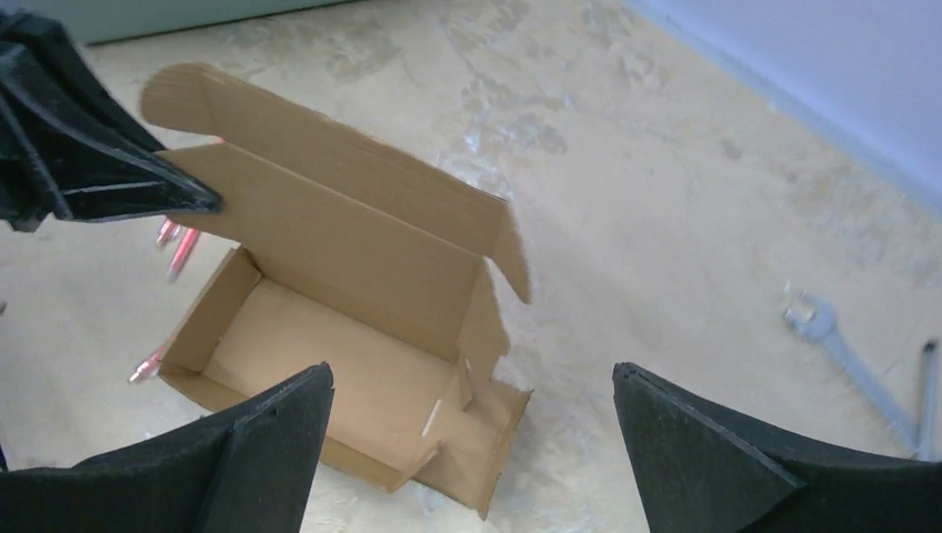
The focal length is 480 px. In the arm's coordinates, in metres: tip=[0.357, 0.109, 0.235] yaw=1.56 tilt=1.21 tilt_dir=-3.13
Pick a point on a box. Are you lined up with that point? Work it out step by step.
Box: at (351, 288)
Where the gripper would land if it went straight down: (495, 463)
Error right in the picture ≈ -0.095 m
Error up in the picture ≈ 0.110 m
Picture right, in the arm's axes = (cos(yaw), sin(yaw)) = (cos(1.56), sin(1.56)) = (0.011, 1.000)
Picture up, in the arm's axes = (-sin(yaw), cos(yaw)) = (-1.000, 0.011)
Move = error right * picture right + error up * picture up = -0.095 * (0.011, 1.000) + 0.110 * (-1.000, 0.011) = (-0.111, -0.094) m
New position = tip + move = (0.357, 0.109) + (-0.111, -0.094) = (0.246, 0.015) m
Length of the move = sqrt((-0.111)^2 + (-0.094)^2) = 0.145 m
Lined up (within 0.02 m)? 0.145 >= 0.02, so no
